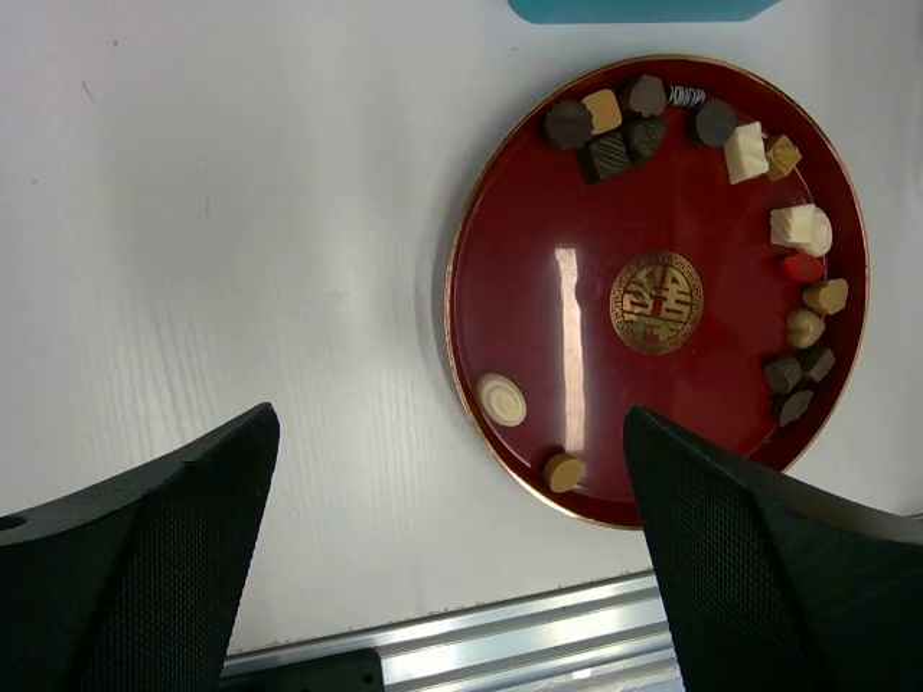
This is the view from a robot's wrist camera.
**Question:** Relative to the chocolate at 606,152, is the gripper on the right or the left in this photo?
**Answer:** left

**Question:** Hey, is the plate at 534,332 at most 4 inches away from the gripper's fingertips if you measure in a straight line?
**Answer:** no

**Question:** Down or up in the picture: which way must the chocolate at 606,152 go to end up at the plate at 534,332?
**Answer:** down

